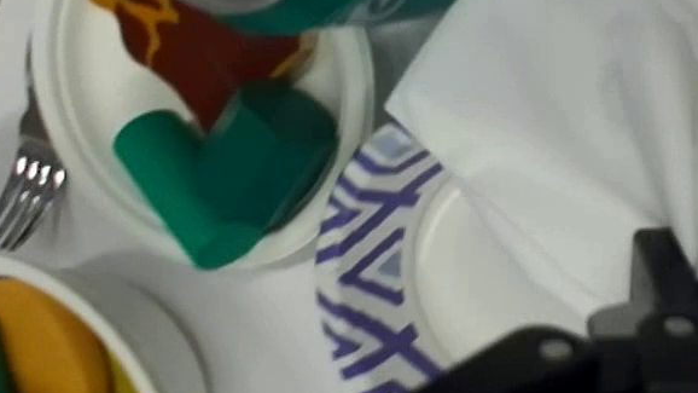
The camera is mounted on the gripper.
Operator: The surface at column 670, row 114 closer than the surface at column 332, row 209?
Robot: Yep.
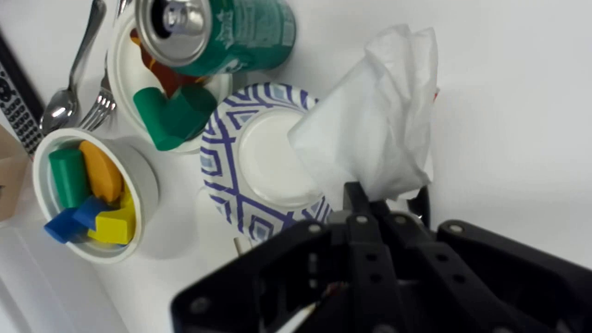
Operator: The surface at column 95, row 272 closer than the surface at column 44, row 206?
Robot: Nope.
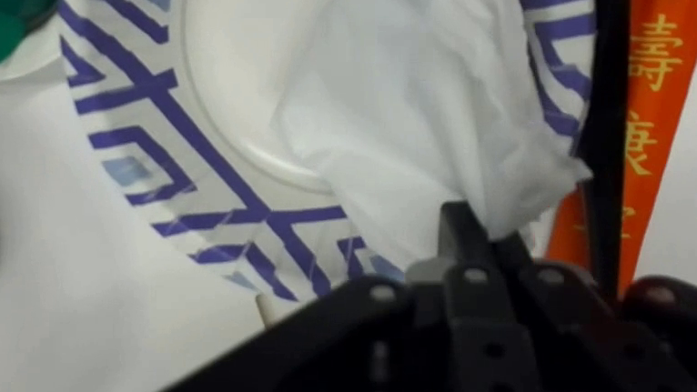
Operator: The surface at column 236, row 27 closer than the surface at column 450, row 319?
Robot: Nope.
